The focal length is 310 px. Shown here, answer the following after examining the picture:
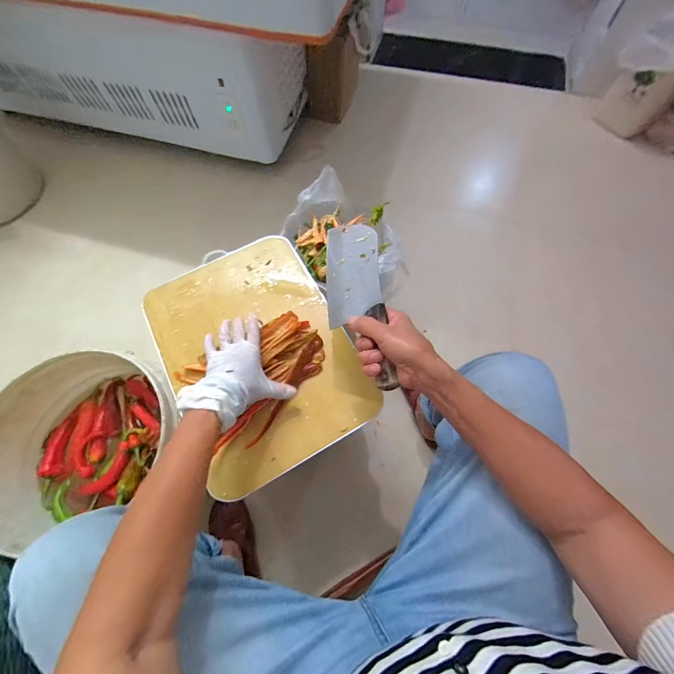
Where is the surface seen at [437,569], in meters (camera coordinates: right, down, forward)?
(0.121, 0.279, 0.375)

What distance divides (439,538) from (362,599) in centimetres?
12.3

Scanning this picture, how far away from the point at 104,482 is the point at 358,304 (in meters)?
0.57

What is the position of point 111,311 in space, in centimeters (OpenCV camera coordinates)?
(-69.3, -7.7, 95.7)

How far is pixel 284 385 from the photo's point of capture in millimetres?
458

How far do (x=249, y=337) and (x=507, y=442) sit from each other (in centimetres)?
36.0

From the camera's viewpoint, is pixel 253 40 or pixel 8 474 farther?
pixel 253 40

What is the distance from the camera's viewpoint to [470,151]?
5.484ft

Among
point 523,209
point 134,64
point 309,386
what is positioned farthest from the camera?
point 523,209

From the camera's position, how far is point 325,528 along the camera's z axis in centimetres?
72.9

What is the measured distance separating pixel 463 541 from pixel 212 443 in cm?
31.6

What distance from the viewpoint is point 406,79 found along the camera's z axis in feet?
4.54

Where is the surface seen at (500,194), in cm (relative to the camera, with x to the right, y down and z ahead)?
(88.3, -76.7, 168.2)

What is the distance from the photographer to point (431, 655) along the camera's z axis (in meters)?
0.24

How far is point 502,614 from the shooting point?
1.126ft

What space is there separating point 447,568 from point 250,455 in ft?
0.97

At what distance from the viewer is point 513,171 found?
5.139ft

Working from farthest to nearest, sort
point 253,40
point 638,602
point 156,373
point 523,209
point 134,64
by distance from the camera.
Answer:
point 523,209, point 134,64, point 253,40, point 156,373, point 638,602

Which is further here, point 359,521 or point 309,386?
point 359,521

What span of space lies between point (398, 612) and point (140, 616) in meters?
0.27

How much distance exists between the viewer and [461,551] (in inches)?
14.65

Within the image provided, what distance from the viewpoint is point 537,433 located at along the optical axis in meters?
0.34

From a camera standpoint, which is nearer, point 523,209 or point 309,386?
point 309,386
